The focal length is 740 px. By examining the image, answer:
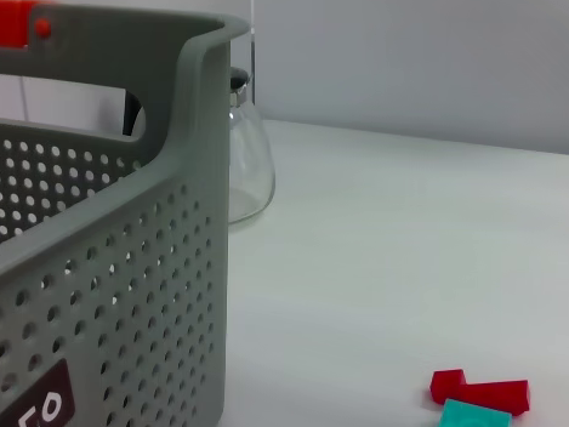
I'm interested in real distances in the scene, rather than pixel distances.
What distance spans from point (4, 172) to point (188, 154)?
18.7 centimetres

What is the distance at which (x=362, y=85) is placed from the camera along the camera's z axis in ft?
2.821

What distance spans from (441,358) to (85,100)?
36.9 centimetres

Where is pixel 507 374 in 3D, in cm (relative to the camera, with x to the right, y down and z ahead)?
(12.4, 8.9, 41.1)

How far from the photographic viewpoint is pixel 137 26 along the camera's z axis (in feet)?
1.115

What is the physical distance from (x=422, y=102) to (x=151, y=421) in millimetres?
639

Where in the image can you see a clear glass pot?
(245, 158)

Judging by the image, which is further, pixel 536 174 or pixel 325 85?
pixel 325 85

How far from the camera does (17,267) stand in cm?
18.9

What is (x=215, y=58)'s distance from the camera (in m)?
0.276

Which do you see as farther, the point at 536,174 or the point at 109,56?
the point at 536,174

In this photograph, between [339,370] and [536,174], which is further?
[536,174]

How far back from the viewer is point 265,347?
434 millimetres

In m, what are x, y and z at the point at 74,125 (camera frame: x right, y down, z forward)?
(-0.173, -0.072, 0.612)

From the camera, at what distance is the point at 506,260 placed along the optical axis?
1.785 feet

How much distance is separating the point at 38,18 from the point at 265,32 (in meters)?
0.530

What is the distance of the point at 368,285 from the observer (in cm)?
50.6

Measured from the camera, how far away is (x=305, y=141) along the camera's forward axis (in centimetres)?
82.3
